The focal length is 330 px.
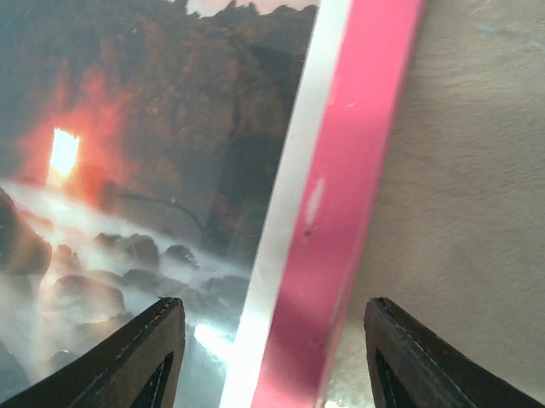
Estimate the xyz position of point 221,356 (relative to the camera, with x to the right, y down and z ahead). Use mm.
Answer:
(-21, 64, 138)

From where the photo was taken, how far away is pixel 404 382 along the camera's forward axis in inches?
2.69

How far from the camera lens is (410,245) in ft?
0.392

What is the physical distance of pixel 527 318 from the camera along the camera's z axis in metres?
0.106

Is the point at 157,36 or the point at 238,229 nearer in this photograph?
the point at 238,229

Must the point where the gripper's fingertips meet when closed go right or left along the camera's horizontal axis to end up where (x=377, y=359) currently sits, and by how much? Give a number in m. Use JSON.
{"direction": "right", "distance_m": 0.026}

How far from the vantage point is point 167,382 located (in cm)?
8.2

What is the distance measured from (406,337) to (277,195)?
0.250 feet

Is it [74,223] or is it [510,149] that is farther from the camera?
[74,223]

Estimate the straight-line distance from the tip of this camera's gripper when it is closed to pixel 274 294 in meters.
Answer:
0.035

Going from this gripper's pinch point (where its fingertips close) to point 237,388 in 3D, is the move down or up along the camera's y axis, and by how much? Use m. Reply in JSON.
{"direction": "down", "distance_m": 0.042}

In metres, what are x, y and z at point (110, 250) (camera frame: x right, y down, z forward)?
(-0.079, 0.023, 0.161)

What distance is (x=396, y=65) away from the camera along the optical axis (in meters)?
0.102

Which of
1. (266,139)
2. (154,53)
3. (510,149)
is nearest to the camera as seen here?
(510,149)

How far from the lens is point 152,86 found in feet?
0.521

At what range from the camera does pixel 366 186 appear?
0.336ft

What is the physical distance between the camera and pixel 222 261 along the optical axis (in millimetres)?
140

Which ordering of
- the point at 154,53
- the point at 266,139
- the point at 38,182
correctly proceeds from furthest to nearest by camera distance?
the point at 38,182
the point at 154,53
the point at 266,139

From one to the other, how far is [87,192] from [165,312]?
115mm

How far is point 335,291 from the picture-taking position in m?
0.103

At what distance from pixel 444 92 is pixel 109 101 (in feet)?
0.502

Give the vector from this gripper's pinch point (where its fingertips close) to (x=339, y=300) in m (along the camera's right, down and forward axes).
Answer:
(0.020, -0.003, 0.007)

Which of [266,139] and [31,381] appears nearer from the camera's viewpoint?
[266,139]

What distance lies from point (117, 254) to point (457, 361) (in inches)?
5.82

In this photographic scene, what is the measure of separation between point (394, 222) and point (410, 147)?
0.028m

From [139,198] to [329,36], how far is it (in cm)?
11.0

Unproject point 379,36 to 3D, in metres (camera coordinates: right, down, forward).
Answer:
(0.033, -0.052, 0.104)
